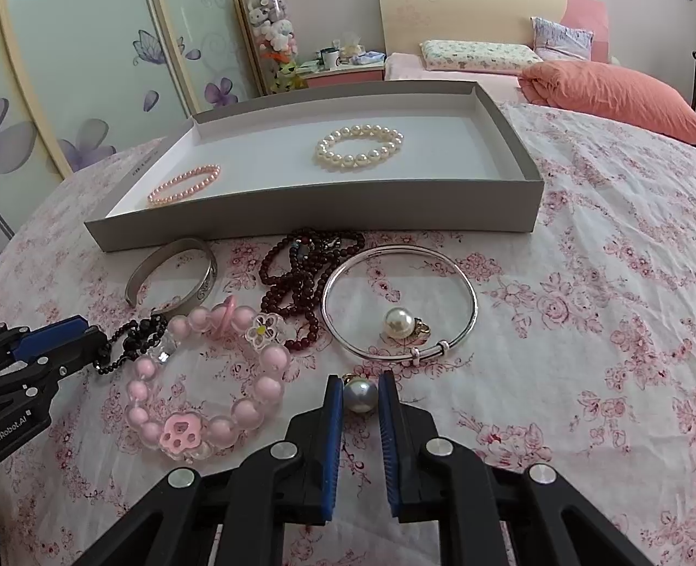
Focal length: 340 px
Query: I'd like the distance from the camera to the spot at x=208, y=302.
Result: 17.3 centimetres
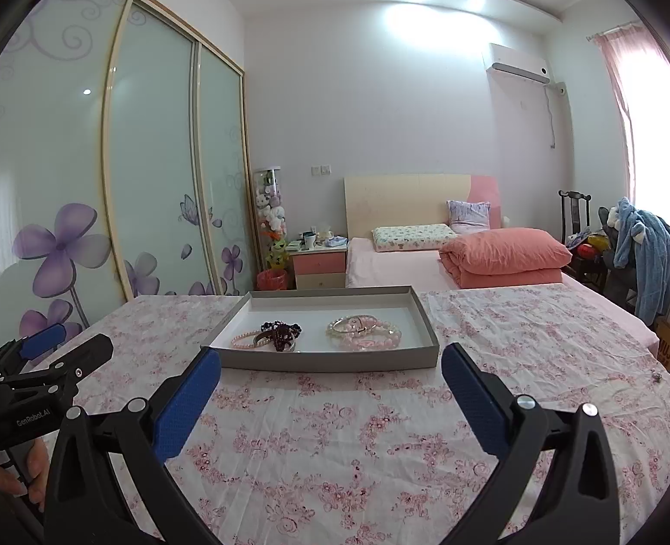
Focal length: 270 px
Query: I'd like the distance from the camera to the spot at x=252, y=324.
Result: 45.7 centimetres
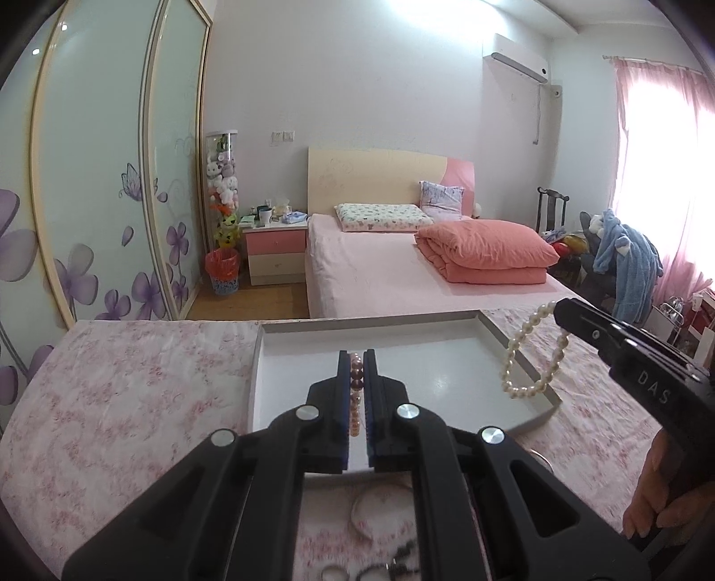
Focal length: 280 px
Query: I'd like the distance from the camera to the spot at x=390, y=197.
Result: 214.1 centimetres
